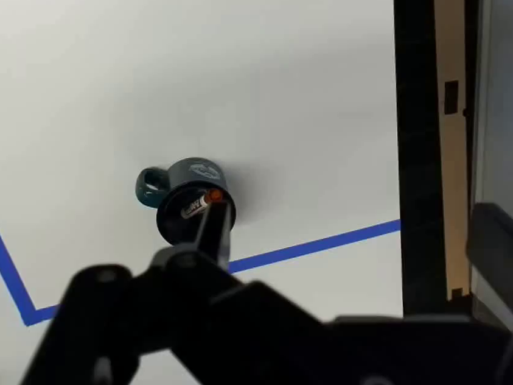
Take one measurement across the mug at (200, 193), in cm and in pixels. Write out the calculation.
Actual span ≈ 9.5 cm
Opposite edges: (157, 209), (226, 185)
Span in the image = √((226 − 157)² + (209 − 185)²) = 73 px
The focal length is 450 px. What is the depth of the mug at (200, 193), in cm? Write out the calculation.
Depth = focal length × actual span ÷ span in the image = 450 × 9.5 ÷ 73 = 58.6 cm
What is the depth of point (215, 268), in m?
0.113
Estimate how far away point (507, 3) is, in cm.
133.9
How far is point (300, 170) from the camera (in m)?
0.693
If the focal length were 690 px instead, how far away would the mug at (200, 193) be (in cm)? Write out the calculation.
Depth = focal length × actual span ÷ span in the image = 690 × 9.5 ÷ 73 = 89.8 cm
